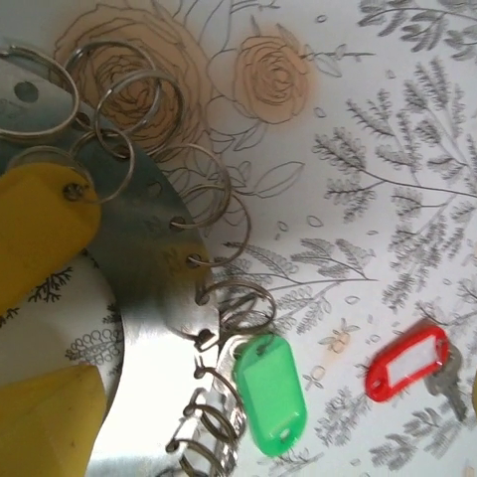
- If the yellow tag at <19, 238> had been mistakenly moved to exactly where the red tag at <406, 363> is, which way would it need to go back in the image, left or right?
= left
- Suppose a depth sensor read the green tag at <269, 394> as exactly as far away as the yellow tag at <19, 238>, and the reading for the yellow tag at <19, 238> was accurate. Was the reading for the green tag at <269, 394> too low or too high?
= too low
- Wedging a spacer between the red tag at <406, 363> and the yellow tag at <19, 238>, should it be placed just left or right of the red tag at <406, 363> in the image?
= left
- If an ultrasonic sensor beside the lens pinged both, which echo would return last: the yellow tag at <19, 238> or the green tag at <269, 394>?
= the green tag
